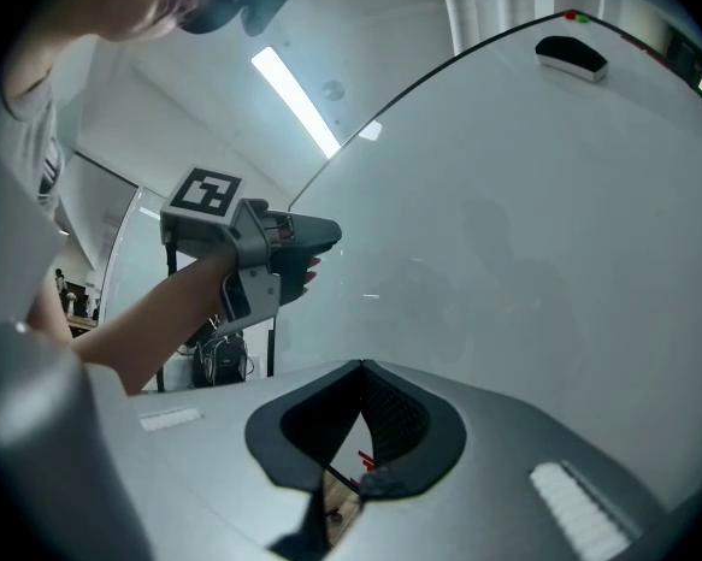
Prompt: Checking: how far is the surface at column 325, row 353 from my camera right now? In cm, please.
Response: about 39.5 centimeters

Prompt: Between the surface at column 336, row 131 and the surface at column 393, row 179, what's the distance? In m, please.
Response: about 2.208 meters

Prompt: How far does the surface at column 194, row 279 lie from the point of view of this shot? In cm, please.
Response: about 13.5 centimeters

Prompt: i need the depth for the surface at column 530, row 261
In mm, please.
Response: about 140 millimeters

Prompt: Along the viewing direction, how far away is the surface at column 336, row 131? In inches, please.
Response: about 71.3 inches

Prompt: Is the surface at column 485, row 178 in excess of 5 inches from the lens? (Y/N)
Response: Y

